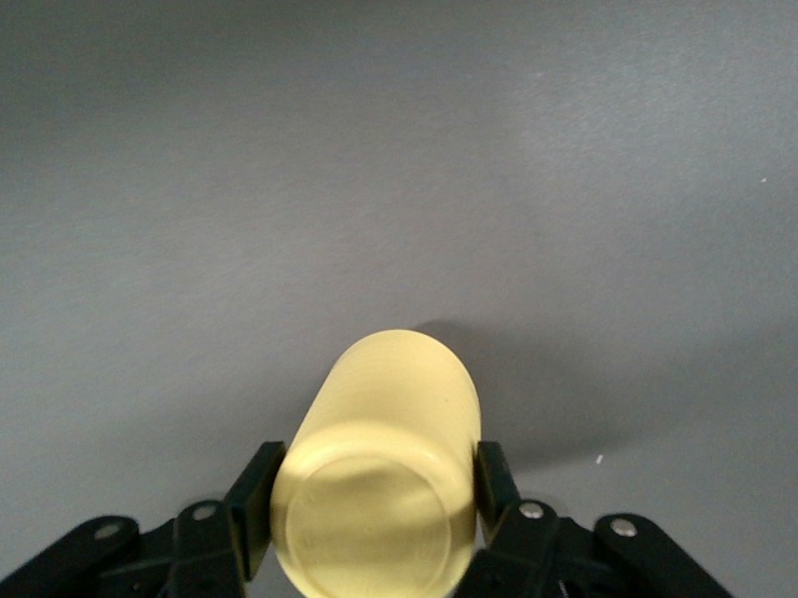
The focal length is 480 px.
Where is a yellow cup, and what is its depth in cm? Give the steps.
Pixel: (372, 495)
Edges: (284, 460), (472, 470)
Apparent size = sqrt((472 - 284)**2 + (470 - 460)**2) = 188 px
Real size ~ 5.1 cm
Distance = focal length * real size / apparent size = 480 * 5.1 / 188 = 13.0 cm
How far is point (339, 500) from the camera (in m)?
0.12
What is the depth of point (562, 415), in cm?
22.6
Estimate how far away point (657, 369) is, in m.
0.22
